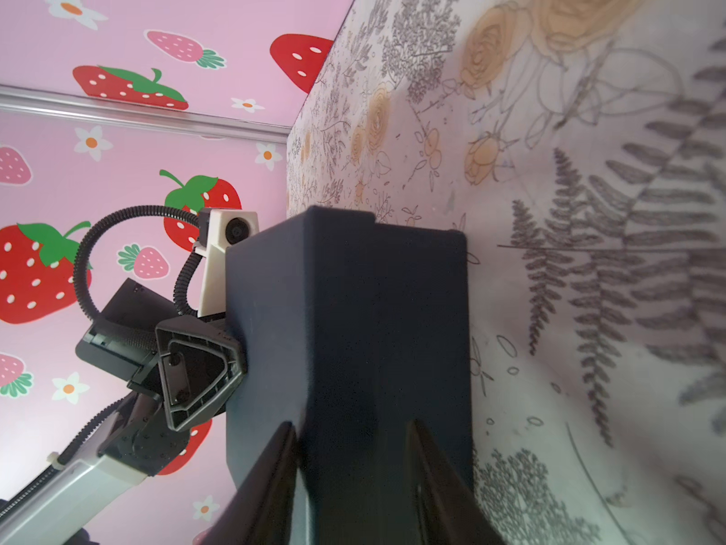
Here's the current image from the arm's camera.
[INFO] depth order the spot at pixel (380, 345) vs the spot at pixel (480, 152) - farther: spot at pixel (480, 152)
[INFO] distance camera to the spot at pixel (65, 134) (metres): 0.573
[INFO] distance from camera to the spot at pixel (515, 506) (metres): 0.113
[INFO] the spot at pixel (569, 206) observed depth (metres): 0.093
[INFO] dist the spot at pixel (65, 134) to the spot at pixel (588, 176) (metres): 0.839
